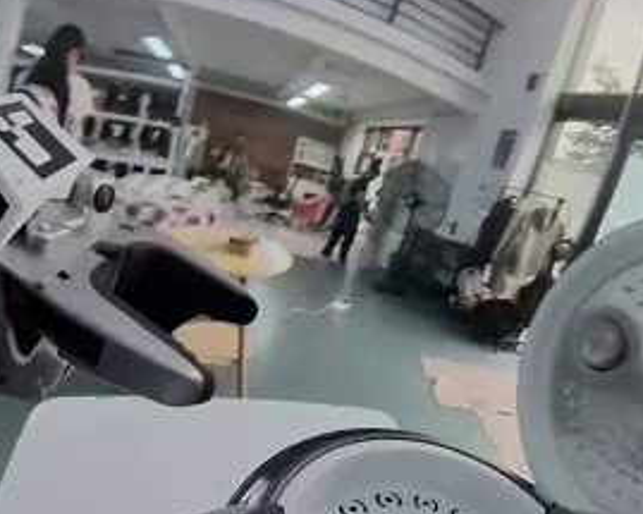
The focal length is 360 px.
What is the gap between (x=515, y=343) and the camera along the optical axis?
3.67 metres

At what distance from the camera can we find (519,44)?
4.65 m

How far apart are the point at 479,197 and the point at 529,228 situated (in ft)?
4.73

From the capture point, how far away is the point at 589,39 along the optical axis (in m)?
3.84

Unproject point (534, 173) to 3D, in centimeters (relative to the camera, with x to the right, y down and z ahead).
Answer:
(279.7, -125.0, 442.1)

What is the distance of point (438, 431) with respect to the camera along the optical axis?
6.618ft

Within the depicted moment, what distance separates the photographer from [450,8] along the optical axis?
16.676 ft

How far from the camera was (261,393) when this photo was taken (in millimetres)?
2184

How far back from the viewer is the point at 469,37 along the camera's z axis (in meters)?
5.26

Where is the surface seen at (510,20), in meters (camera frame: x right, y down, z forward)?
(2.716, -3.891, 4.940)

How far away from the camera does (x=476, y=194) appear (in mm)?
4963

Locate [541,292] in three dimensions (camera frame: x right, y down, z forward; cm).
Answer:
(235.1, 31.5, 344.1)

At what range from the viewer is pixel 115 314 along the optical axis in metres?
0.19
